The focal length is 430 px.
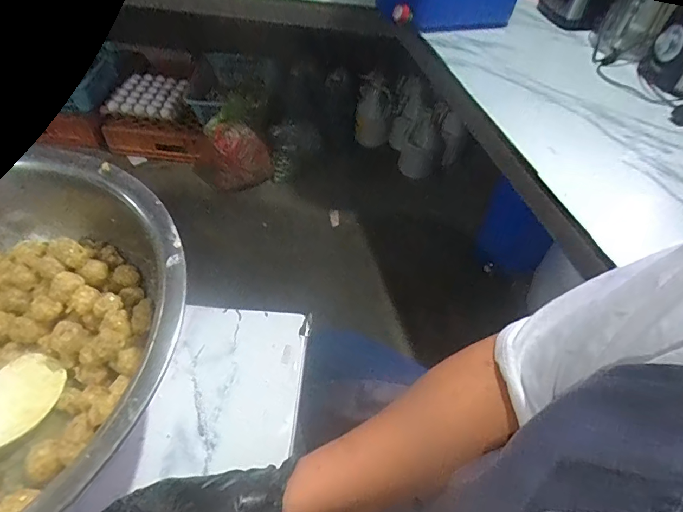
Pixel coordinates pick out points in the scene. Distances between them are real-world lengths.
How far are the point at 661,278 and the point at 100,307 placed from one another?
44.8 cm

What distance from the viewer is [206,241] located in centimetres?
165.3

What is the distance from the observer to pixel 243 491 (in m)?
0.263

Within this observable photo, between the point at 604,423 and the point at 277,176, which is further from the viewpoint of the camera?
the point at 277,176

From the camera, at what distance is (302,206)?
1512 millimetres

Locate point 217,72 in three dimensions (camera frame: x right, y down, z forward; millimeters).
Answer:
(-458, -675, 1564)

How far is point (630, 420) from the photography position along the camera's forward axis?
182mm

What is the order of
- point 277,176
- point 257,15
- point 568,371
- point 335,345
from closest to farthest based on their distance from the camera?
point 568,371, point 335,345, point 257,15, point 277,176

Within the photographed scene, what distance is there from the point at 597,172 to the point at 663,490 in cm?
67.6

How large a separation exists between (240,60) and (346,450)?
4.810 ft

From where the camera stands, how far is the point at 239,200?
152.6 centimetres

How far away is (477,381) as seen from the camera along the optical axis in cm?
30.8

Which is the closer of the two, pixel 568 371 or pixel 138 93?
pixel 568 371

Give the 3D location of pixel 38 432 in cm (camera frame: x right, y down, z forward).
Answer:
(-27.1, 15.8, 38.0)

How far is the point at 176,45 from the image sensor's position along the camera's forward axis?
60.01 inches

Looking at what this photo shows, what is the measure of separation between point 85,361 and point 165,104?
141.7cm

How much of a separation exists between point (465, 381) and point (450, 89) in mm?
622

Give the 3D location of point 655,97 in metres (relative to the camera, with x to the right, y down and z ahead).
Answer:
(0.616, -0.310, 0.836)

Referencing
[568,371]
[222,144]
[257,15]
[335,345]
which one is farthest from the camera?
[222,144]

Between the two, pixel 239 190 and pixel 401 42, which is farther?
pixel 239 190

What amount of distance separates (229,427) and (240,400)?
0.088 feet

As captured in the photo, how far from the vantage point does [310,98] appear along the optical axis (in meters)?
1.535

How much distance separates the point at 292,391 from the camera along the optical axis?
43.0 cm
